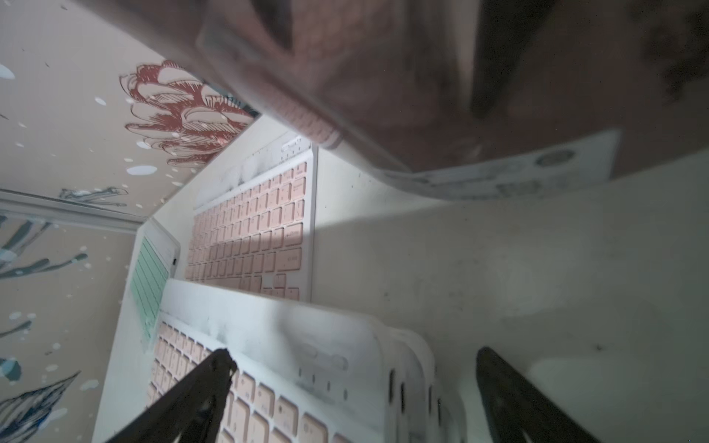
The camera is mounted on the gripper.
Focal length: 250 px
- the single pink keypad at x=261, y=237 side-to-side offset: Left by 8.1 centimetres
- depth to the single pink keypad at x=261, y=237: 21.6 centimetres
